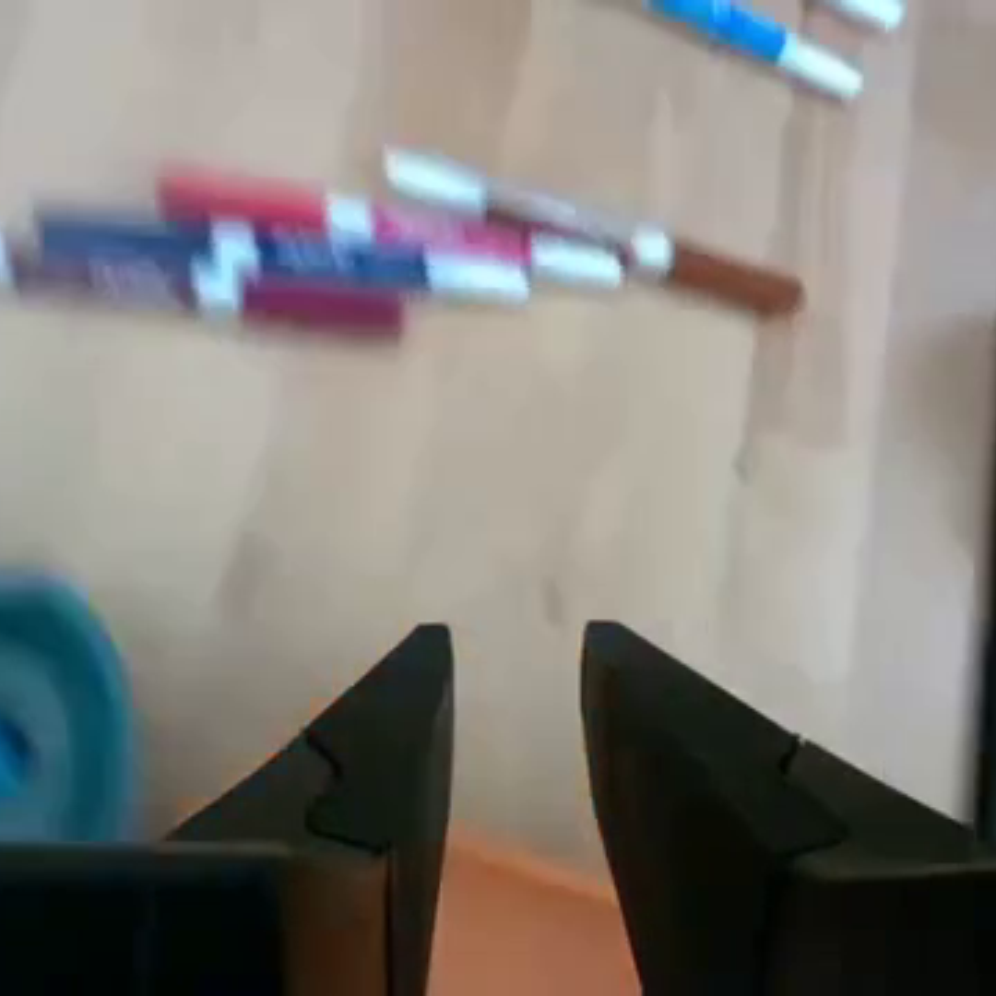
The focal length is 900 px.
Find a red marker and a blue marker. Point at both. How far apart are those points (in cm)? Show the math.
Red marker: at (197, 195), depth ≈ 25.9 cm
Blue marker: at (800, 59), depth ≈ 30.2 cm
Offset in the image plane ≈ 20.4 cm
Depth offset = 30.2 - 25.9 = 4.3 cm
Total distance = √(offset in the image plane² + depth offset²) = √(20.4² + 4.3²) = 20.8 cm
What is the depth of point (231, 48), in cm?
26.9
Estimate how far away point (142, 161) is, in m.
0.26
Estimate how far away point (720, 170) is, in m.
0.30
